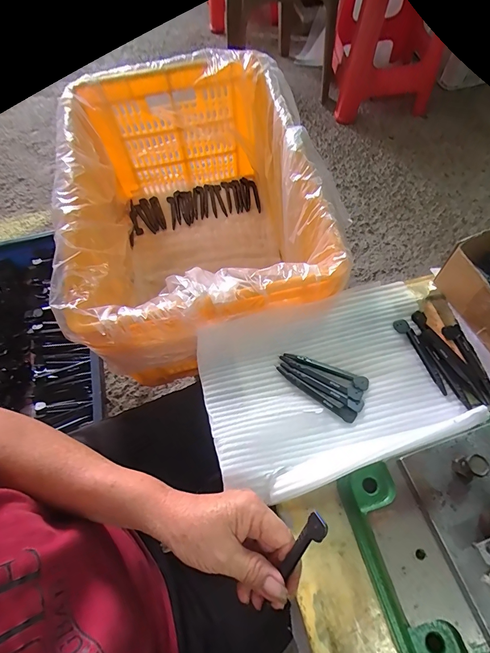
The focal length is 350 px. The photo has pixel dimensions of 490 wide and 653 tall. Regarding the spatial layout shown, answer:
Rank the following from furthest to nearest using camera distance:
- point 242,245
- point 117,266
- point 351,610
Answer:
point 242,245, point 117,266, point 351,610

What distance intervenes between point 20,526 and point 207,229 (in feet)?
2.083

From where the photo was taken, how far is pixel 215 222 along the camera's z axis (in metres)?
0.779

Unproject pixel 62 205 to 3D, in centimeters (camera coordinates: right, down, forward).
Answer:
(-25.0, -16.6, 48.2)

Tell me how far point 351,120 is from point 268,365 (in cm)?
134.0

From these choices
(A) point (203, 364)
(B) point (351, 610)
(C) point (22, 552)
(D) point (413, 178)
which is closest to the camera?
(C) point (22, 552)

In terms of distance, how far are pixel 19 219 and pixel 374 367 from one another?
4.278 feet

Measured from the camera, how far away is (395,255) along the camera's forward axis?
111.5 centimetres

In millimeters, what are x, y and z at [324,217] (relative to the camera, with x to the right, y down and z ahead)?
(103, -142, 456)

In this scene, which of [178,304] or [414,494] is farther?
[178,304]

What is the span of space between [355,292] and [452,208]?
3.220ft

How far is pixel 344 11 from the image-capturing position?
49.71 inches

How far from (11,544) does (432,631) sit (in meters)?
0.321

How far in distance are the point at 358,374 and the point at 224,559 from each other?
237mm

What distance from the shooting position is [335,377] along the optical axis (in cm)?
39.9

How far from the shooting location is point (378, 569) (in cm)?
30.2

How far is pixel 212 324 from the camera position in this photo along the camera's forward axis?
420 mm

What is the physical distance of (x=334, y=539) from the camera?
0.329 metres

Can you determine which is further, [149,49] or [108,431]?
[149,49]

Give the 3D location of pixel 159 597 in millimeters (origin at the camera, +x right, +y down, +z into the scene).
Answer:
(-84, 265, 344)

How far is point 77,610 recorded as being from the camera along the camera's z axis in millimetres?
238

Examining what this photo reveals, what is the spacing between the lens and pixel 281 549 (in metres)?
0.266

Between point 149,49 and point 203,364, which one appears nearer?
point 203,364
